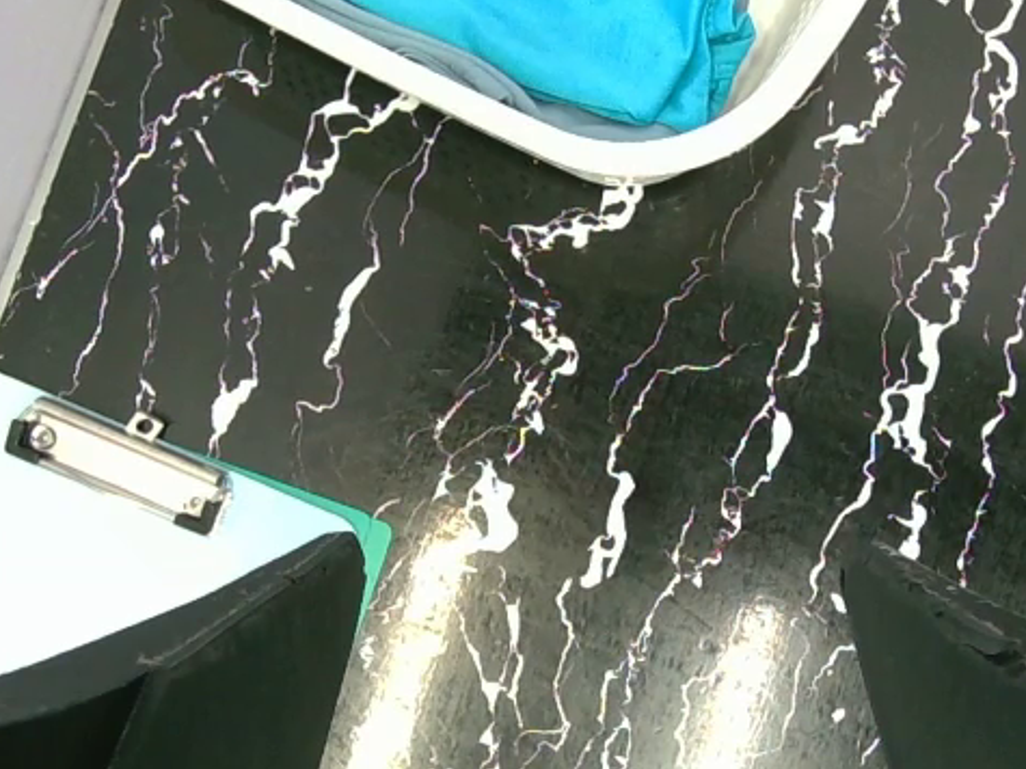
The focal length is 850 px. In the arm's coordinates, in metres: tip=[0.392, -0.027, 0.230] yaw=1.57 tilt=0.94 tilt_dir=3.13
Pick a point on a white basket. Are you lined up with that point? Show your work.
White basket: pixel (811, 29)
Spot straight below the gripper: (605, 535)
Offset right in the image ~ 0.070 m
Offset up in the image ~ 0.177 m
Image right, in the arm's axes = (cos(yaw), sin(yaw)) = (cos(1.57), sin(1.57)) = (0.001, 1.000)
Image up, in the arm's axes = (-sin(yaw), cos(yaw)) = (-1.000, 0.001)
Move = offset right * image right + offset up * image up = 0.070 * (0.001, 1.000) + 0.177 * (-1.000, 0.001) = (-0.177, 0.070) m
New position = tip + move = (0.392, -0.027) + (-0.177, 0.070) = (0.215, 0.043) m
Distance to move = sqrt((-0.177)**2 + 0.070**2) = 0.190 m
Lined up (within 0.02 m)? 0.190 >= 0.02, so no
